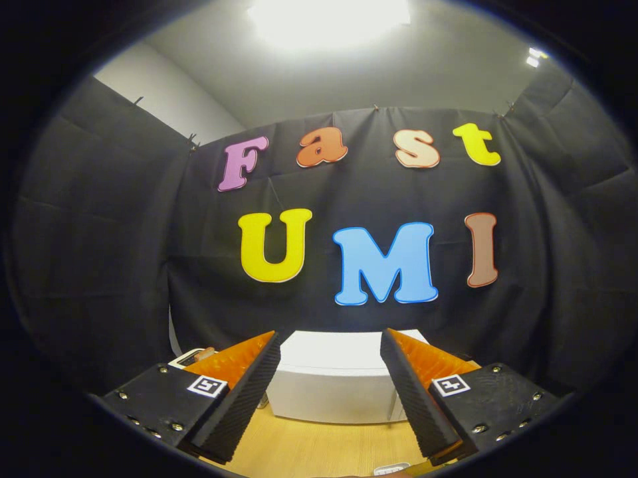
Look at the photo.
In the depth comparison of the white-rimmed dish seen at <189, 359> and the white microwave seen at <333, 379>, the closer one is the white microwave.
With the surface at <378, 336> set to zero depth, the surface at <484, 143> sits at ninety-nine millimetres.
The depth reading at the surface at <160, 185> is eight hundred ninety millimetres.
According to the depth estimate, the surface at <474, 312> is five hundred seventy-six millimetres from the camera.
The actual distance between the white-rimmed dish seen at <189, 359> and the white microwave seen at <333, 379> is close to four hundred eighty-eight millimetres.
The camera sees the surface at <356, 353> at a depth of four hundred fifty-nine millimetres.
